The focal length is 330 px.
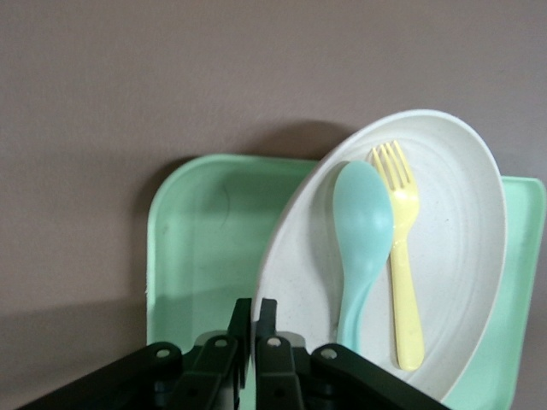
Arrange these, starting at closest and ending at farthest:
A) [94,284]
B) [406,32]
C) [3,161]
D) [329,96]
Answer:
[3,161] → [94,284] → [329,96] → [406,32]

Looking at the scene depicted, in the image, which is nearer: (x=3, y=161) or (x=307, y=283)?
(x=3, y=161)

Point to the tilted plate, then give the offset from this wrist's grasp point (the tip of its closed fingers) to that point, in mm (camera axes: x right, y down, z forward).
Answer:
[461,248], offset (144, -34, 72)

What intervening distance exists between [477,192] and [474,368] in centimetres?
14.8

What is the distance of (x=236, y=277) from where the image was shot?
6.89 inches

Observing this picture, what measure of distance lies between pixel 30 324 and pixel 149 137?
0.092 m

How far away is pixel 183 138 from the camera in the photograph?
154mm

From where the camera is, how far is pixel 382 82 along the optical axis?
0.207m

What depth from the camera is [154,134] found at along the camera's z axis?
5.80 inches

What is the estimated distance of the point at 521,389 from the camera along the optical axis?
0.306 metres

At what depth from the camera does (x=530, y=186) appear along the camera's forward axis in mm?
261

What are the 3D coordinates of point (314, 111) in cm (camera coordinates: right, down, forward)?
(2.2, -5.5, 18.6)

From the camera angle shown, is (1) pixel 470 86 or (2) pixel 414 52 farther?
(1) pixel 470 86

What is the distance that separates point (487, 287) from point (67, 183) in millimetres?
274

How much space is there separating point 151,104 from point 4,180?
6.3 cm

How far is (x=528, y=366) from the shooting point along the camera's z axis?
0.306m

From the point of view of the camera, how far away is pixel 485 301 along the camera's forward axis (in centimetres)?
24.4

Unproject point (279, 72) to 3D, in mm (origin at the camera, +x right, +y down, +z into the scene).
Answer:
(1, -71, 172)
